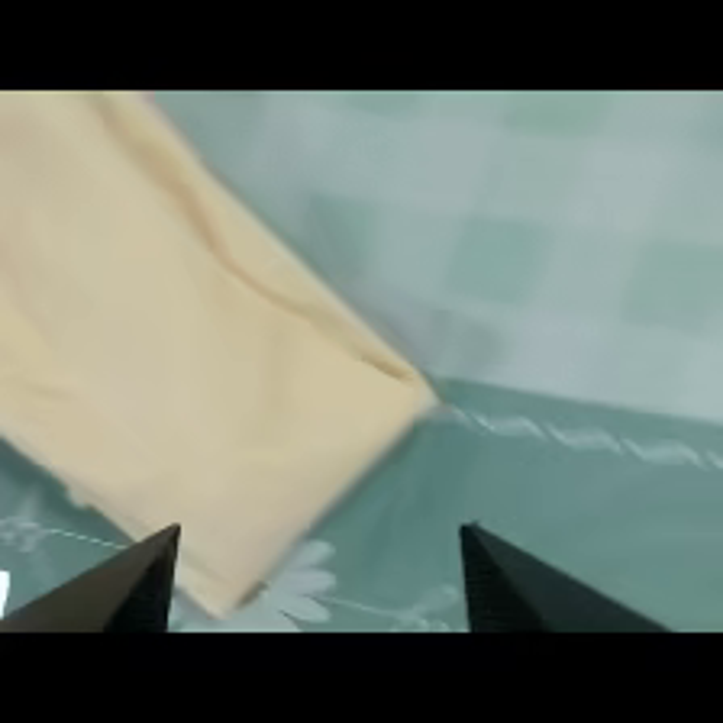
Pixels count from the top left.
> Tell me if pixel column 56, row 560 is farther away than pixel column 401, row 569. Write 1 for yes and 0 for no.
1
> Tell me: pixel column 85, row 592 or pixel column 279, row 592, which is nearer the camera?
Pixel column 85, row 592
> Is the distance from the camera to pixel column 540, row 259 greater than the distance to pixel column 227, row 382? Write 1 for yes and 0 for no.
0
> Tell me the distance between the camera and pixel column 59, row 421. Roughly is fine.
43 centimeters
> How far is it from pixel column 540, row 259 over to pixel column 401, row 569? Roughly is fine.
18 centimeters
